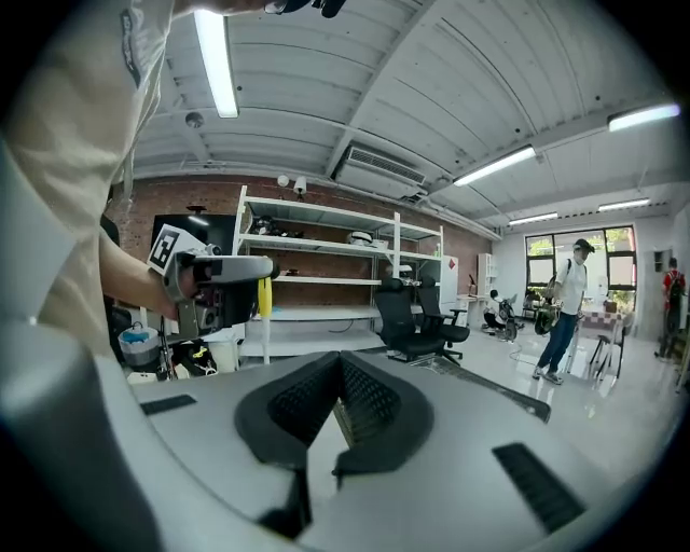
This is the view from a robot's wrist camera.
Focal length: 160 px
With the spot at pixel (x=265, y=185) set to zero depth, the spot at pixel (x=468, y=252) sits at 1.63 m.
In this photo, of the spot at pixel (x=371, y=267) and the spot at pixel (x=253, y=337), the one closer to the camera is the spot at pixel (x=253, y=337).
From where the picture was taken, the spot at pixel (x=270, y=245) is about 2.06 m away.
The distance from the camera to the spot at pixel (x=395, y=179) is 2.29 m.
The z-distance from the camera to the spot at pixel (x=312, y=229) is 2.42 m.
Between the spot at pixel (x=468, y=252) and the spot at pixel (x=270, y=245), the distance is 4.77 m.
